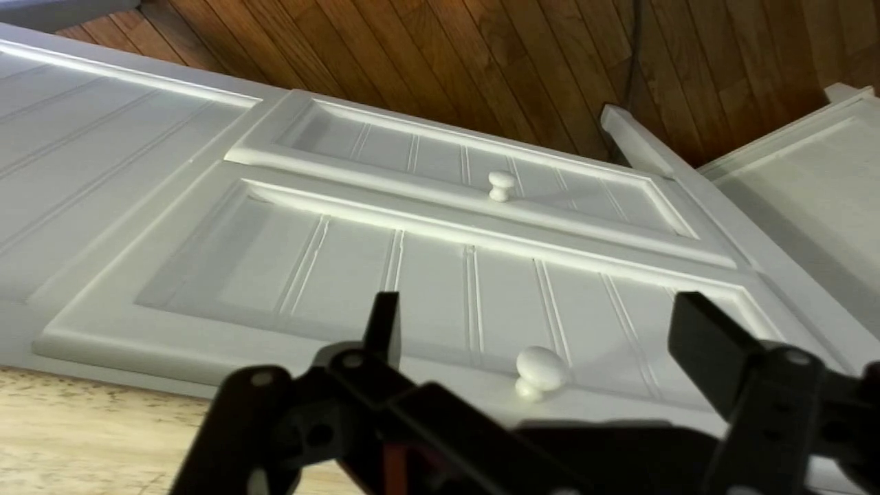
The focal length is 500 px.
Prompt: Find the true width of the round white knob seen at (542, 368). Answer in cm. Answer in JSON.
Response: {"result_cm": 2.7}

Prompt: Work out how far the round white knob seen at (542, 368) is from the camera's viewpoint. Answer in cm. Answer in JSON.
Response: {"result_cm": 24.9}

